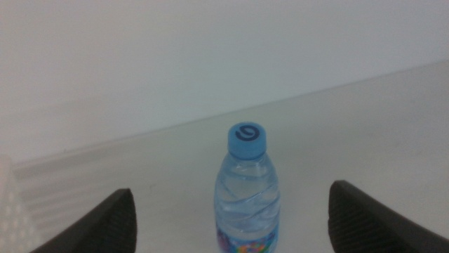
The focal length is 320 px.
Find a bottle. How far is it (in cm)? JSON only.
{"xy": [247, 204], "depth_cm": 28.7}
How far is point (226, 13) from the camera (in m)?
0.463
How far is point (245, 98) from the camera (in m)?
0.567
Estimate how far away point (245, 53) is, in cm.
51.3
